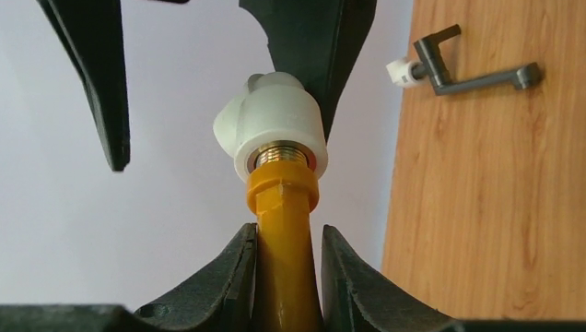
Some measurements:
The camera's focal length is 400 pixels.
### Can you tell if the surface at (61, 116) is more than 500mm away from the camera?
Yes

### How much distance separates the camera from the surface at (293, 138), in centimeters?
I'd estimate 15.0cm.

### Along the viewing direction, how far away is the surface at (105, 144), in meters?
0.139m, roughly.

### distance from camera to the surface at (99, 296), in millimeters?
I'd say 637mm.

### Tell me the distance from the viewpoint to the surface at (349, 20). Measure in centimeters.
Close to 17.6cm.

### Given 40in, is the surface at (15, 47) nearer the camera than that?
Yes

